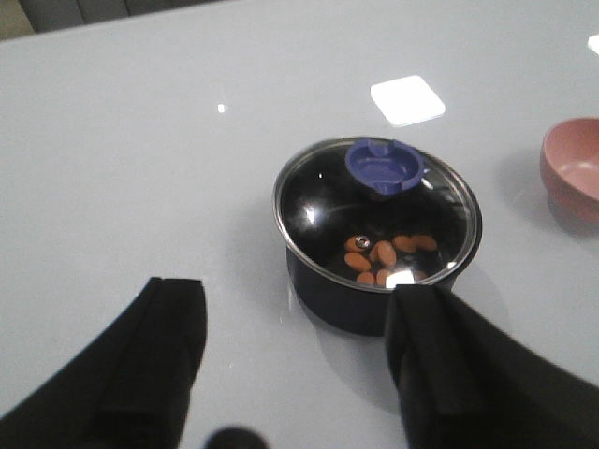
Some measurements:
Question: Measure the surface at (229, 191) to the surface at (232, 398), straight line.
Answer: around 0.231 m

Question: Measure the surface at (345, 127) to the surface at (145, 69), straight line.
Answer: around 0.317 m

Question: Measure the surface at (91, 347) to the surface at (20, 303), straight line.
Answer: around 0.420 m

